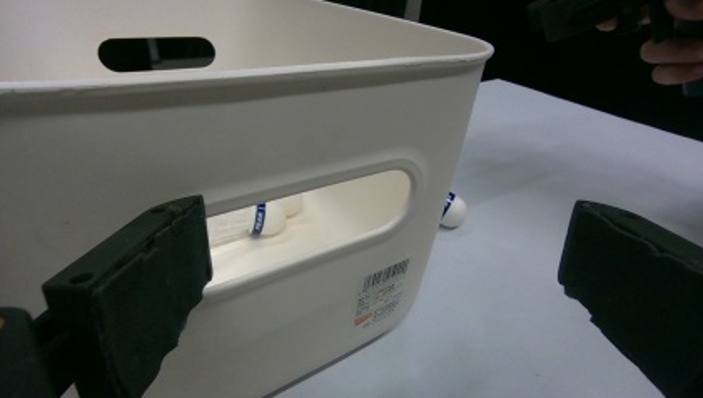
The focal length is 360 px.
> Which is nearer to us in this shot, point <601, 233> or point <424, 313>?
I'd say point <601, 233>.
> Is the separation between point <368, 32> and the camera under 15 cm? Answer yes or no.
No.
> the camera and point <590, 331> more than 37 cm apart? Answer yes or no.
No.
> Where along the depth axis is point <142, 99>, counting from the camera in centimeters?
It's about 7.1 cm away.
